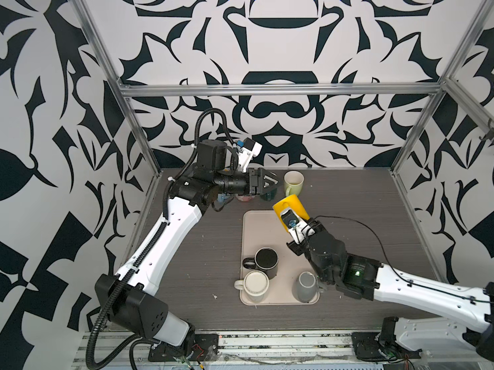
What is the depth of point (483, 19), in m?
0.765
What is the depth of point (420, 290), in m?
0.469
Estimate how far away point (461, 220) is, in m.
0.865
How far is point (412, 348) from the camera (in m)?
0.621
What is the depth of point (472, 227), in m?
0.814
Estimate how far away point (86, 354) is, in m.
0.353
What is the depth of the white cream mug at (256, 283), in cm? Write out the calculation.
Physical size ≈ 9.0 cm
Edge pixels: (246, 294), (265, 272)
Size in the image = √((265 − 246)² + (294 − 272)²) = 29 px
Focal length ≈ 250 px
Distance = focal length × physical size ÷ size in the image = 250 × 9.0 ÷ 29 = 77.6 cm
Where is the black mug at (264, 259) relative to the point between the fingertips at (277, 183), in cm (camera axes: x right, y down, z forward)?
-3.7, 24.8, 15.9
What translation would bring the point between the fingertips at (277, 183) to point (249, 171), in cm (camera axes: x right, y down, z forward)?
-7.1, -2.4, -8.2
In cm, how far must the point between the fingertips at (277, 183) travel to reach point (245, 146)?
13.2
